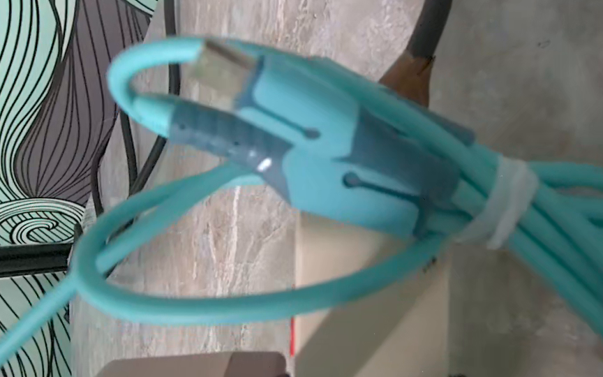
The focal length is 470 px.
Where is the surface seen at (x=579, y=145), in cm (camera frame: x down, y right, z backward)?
(-0.9, 6.6, -10.3)

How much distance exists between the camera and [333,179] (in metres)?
0.07

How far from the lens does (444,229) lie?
0.08m

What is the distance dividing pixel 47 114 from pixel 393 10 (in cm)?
48.4

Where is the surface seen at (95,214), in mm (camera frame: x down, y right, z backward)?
(23, -224, -565)

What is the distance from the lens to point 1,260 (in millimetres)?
724

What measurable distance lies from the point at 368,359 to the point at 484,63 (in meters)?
0.08

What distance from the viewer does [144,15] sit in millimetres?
459

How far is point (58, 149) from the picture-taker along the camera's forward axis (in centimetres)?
59.2

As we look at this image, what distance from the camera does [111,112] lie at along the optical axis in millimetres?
560

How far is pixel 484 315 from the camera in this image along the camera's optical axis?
0.13 metres

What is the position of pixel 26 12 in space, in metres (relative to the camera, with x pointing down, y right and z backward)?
(-0.146, -0.237, -0.434)

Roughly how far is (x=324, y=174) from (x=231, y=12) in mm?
230

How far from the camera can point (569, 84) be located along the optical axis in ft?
0.34

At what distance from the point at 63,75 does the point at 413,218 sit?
50.7 cm

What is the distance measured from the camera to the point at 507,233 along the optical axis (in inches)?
3.01
